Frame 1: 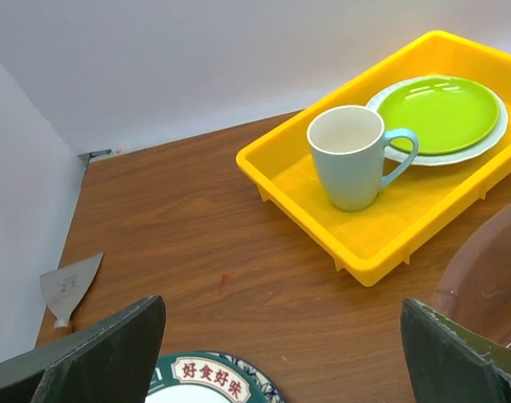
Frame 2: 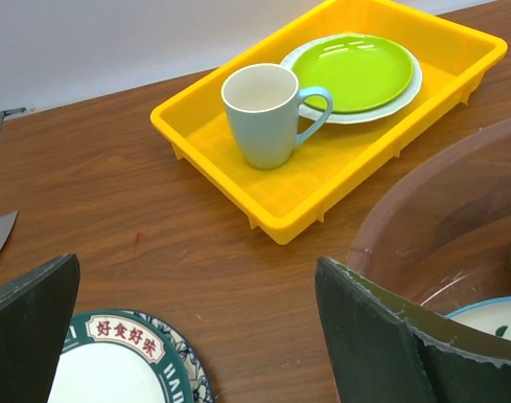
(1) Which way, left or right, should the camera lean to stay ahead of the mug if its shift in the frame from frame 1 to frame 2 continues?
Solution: left
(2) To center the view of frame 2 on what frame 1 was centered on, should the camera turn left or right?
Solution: left
